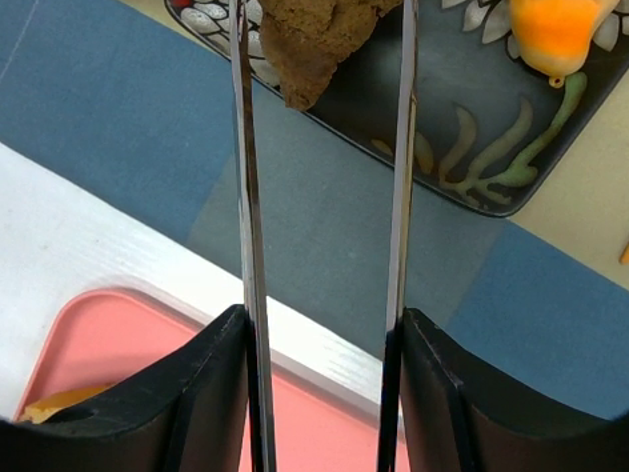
depth from camera for the spot at pixel (404, 86)
Use meters. Reply in plain English.
From the viewpoint of this photo, the spot at pixel (404, 86) is 0.241 metres away.
camera to the spot at pixel (136, 367) distance pls
Use meters. Reply in plain English.
Looking through the camera, the spot at pixel (136, 367) is about 0.288 metres away.
For this image, determine the depth of the spot at pixel (205, 164). Use meters. Reply in plain English.
The spot at pixel (205, 164) has a depth from the camera of 0.268 metres.
Checking: how far is the spot at pixel (35, 283) from my camera right now in meters? Reply in plain English.
Along the camera's viewing axis, the spot at pixel (35, 283) is 0.291 metres out.
how far away is the spot at pixel (91, 360) from the camera in this shot
Use meters. Reply in plain English.
From the viewpoint of this photo, the spot at pixel (91, 360) is 0.290 metres away.
